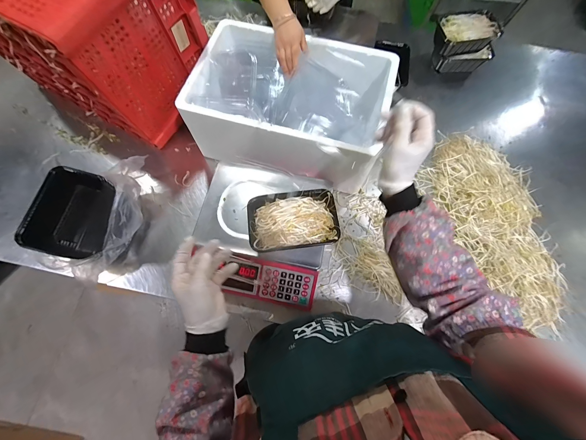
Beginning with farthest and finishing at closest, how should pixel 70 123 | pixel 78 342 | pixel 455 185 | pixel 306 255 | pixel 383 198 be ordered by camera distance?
pixel 78 342 → pixel 70 123 → pixel 455 185 → pixel 306 255 → pixel 383 198

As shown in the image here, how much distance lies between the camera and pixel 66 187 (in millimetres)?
567

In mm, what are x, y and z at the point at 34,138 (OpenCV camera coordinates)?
(-810, -256, 789)

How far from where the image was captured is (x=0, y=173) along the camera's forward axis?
2.451ft

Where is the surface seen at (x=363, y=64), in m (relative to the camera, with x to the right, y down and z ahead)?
(0.185, -0.408, 0.662)

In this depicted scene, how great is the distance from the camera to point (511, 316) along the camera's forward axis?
32.7cm

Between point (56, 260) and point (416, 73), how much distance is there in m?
1.17

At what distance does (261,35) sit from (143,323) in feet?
4.81

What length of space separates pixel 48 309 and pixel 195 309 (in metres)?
1.54

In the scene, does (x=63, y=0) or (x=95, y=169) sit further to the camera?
(x=95, y=169)

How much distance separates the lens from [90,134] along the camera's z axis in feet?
2.56

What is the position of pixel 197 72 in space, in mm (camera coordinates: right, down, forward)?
(-235, -363, 621)

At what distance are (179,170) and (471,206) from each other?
872 millimetres

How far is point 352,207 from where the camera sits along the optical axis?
2.324 feet

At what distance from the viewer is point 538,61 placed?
2.960 feet

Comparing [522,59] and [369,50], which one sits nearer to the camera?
[369,50]

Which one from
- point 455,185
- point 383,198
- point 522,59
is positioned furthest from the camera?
point 522,59

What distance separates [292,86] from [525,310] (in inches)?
33.29

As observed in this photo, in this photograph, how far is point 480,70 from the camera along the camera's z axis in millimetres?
861

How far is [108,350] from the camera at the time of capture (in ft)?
4.32

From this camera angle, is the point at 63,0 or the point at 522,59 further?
the point at 522,59

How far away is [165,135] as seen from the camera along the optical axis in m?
0.76

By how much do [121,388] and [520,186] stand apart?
187.3 centimetres
